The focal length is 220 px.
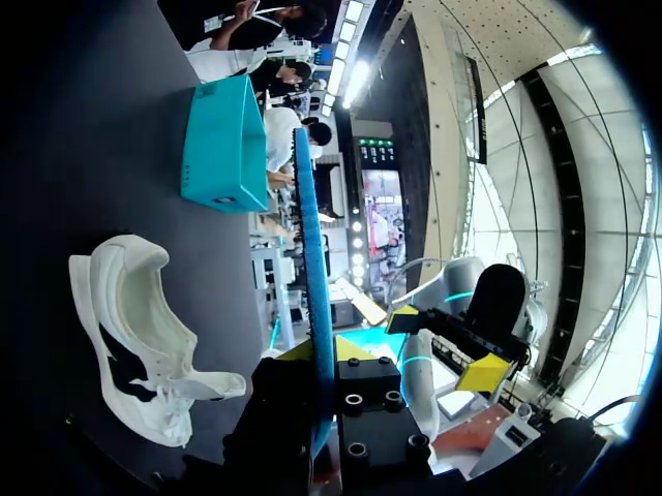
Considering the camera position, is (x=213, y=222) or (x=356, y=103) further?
(x=356, y=103)

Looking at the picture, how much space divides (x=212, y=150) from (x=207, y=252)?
26.8 centimetres

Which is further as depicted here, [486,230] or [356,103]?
[356,103]

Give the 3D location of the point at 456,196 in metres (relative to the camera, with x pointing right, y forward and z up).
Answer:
(3.391, 4.966, 1.493)

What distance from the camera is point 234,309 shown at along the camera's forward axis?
0.680m

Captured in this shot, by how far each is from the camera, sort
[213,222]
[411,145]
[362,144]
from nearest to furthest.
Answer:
1. [213,222]
2. [411,145]
3. [362,144]

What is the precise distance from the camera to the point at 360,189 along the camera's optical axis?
21.441ft

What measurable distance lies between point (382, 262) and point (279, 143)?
5729 mm

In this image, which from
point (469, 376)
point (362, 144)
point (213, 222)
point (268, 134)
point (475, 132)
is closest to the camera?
point (469, 376)

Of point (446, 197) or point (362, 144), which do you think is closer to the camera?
point (446, 197)

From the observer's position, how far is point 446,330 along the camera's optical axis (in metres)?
0.213

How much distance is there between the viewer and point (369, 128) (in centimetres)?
626.7

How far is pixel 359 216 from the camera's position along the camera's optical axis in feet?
21.926

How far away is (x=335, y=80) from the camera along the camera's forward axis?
535.4 cm

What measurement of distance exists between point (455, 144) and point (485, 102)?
1.714 metres

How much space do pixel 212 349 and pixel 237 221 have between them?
51.5 cm

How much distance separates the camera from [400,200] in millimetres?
6441

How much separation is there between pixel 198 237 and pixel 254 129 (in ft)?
1.467

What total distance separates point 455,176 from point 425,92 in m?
2.647

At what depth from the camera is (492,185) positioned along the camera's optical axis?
4.251 m

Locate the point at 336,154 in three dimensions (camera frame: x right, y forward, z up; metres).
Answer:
(0.257, 6.613, 3.207)

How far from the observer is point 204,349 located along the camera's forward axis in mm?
410

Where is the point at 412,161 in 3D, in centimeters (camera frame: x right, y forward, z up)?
(251.3, 585.7, 275.7)
